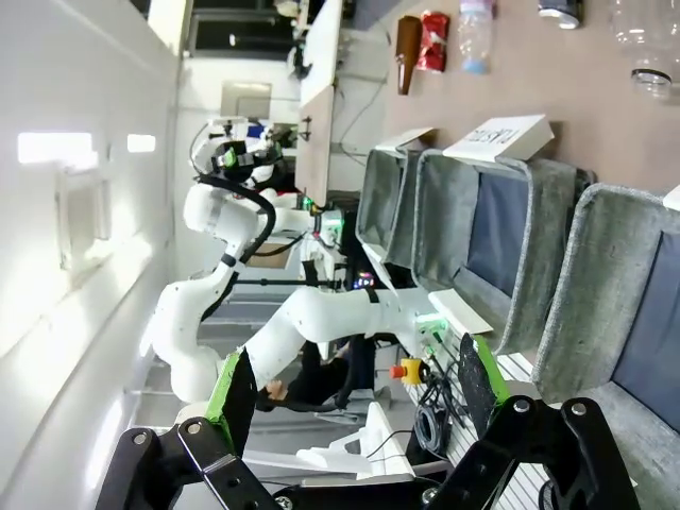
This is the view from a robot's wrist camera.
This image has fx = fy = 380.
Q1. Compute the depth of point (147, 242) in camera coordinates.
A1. 436.9 centimetres

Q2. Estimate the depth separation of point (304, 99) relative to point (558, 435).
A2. 239.4 centimetres

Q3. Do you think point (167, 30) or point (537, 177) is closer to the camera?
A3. point (537, 177)

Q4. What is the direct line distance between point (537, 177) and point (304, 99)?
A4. 241.4 centimetres

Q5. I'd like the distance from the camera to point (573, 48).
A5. 36.2 centimetres

